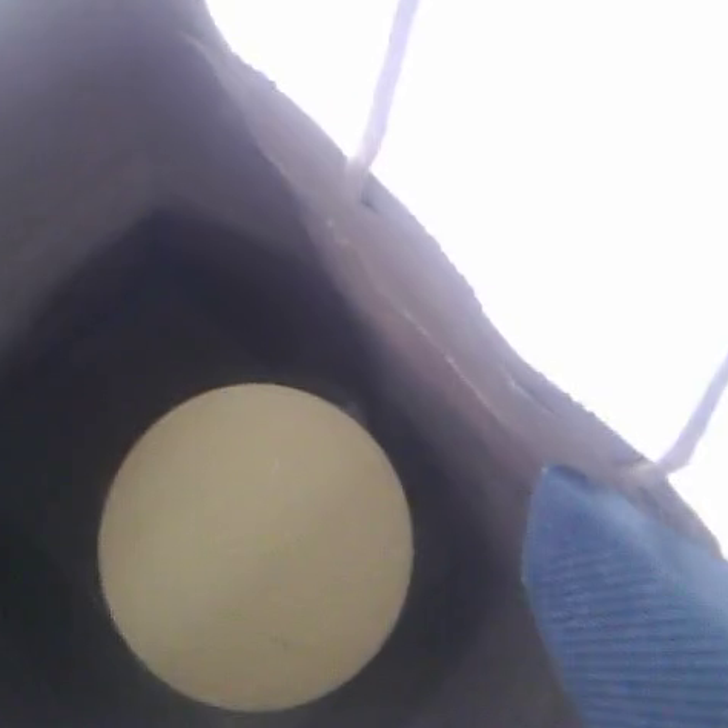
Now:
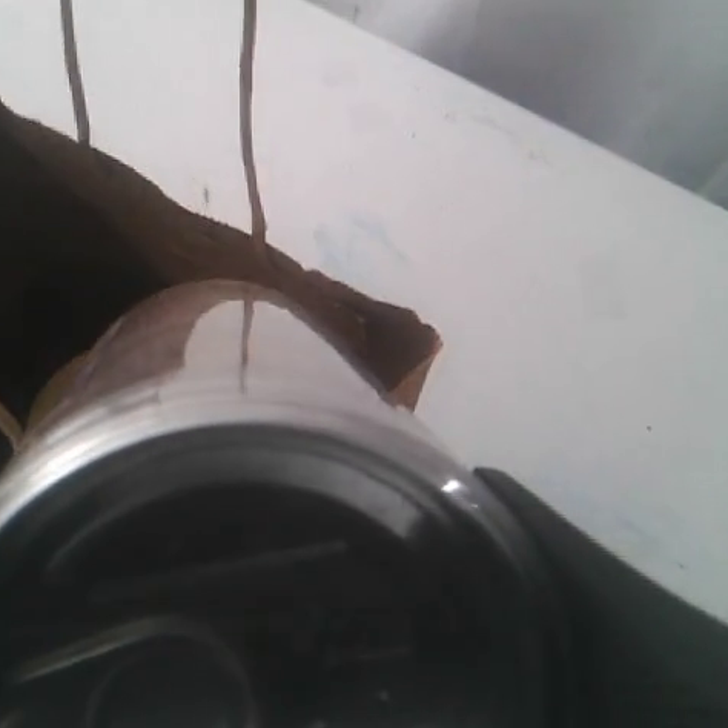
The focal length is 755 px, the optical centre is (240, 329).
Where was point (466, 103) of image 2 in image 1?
out of view
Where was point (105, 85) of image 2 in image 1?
out of view
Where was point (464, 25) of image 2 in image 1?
out of view
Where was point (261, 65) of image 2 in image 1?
out of view
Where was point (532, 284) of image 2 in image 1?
out of view
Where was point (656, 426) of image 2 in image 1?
out of view
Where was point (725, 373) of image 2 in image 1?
out of view
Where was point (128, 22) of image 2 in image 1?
out of view
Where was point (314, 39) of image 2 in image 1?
out of view
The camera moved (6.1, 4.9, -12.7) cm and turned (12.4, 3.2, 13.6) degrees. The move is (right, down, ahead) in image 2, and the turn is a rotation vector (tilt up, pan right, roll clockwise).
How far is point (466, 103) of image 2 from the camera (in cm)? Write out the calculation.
Same point in image 1: out of view, so can't triangulate
Depth ~ 62.0 cm
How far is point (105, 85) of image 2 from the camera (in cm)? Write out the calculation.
Same point in image 1: out of view, so can't triangulate
Depth ~ 64.4 cm
